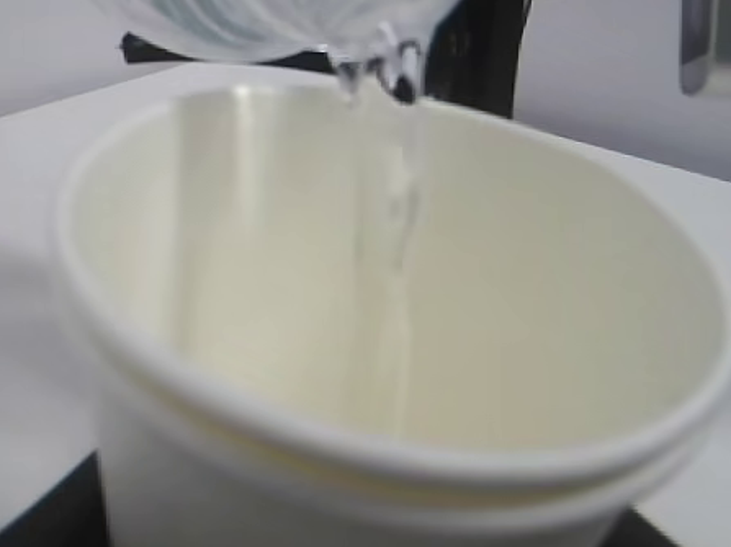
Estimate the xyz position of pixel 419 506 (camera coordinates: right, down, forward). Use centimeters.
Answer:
(0.4, 1.8, 6.3)

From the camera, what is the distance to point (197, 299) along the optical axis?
4.62 inches

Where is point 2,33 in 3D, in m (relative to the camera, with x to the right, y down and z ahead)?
(-0.219, -0.145, 0.479)

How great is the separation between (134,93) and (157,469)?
542 mm

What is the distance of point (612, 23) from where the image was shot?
2.046 feet

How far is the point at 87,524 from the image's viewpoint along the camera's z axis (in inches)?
3.73

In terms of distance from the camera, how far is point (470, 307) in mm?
126

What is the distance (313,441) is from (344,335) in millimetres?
75

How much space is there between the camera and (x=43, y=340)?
0.937ft

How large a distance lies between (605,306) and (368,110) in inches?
1.69

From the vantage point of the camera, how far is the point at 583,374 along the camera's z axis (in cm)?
10.8

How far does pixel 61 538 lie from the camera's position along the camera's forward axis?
0.089 m

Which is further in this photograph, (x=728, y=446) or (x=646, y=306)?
(x=728, y=446)

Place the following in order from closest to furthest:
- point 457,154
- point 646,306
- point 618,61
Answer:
1. point 646,306
2. point 457,154
3. point 618,61

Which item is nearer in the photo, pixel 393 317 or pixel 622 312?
pixel 622 312

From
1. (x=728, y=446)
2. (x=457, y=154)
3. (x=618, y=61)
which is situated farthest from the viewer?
(x=618, y=61)

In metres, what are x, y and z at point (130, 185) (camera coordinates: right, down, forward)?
(-0.028, -0.011, 0.095)

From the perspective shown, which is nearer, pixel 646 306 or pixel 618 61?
pixel 646 306

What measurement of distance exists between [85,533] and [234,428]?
0.044 m

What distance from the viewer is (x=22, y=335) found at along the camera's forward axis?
287mm

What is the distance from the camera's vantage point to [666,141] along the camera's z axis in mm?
633

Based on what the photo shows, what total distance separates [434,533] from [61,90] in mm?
540

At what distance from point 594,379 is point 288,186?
0.050 metres
